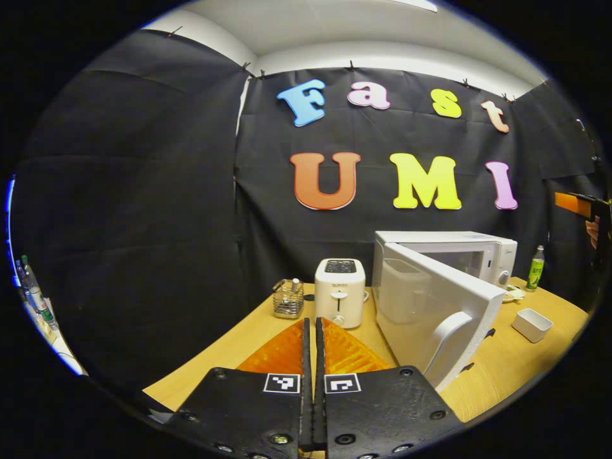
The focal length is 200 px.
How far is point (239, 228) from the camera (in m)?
0.90
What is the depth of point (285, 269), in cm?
94.1
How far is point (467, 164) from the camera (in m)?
0.75
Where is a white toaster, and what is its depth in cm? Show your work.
Position in the image: (340, 297)
Opposite edges: (315, 293), (365, 292)
Size in pixels = sqrt((365 - 315)**2 + (293 - 292)**2) = 50 px
Actual size ~ 12.0 cm
Depth = focal length * actual size / size in pixels = 200 * 12.0 / 50 = 48.0 cm
